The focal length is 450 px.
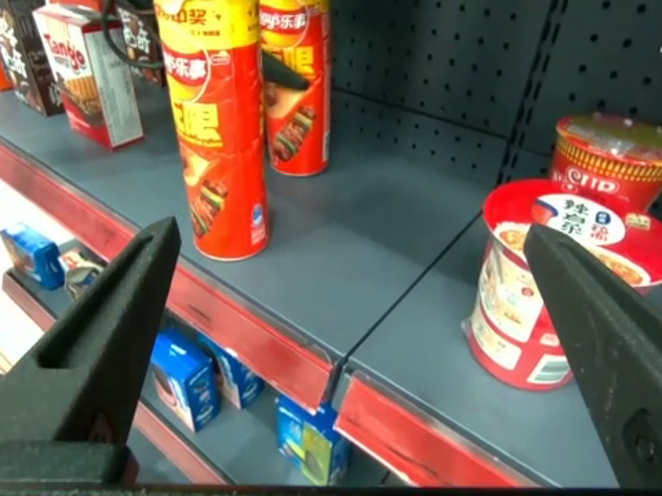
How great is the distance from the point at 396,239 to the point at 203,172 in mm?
173

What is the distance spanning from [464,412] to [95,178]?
1.375 ft

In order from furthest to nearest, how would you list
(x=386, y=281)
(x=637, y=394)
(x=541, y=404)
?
(x=386, y=281) > (x=541, y=404) > (x=637, y=394)

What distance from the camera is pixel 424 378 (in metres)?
0.29

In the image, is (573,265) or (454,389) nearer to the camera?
(573,265)

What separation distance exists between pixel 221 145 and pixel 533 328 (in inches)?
8.90

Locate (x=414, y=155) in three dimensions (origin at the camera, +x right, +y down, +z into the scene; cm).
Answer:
(9.5, -10.8, 52.0)

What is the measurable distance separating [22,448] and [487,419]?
0.26 metres

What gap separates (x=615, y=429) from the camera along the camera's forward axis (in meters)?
0.09

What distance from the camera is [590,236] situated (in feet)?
0.80

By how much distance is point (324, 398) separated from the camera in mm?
309

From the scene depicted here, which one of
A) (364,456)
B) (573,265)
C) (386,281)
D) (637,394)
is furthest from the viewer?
(364,456)

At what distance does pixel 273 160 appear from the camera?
1.593 ft

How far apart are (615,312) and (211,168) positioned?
27.8 cm

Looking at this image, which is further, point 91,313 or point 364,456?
point 364,456

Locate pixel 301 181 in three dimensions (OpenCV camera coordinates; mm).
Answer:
(-32, -70, 468)

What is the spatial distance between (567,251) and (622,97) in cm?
36.6

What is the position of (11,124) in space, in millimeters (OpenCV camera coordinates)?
(-406, -157, 560)

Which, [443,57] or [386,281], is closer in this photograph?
[386,281]

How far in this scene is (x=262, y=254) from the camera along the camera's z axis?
0.38 meters

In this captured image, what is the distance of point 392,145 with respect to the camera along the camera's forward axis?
0.54 m

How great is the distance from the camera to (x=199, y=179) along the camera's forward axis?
330 mm

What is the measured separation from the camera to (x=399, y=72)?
1.639 ft
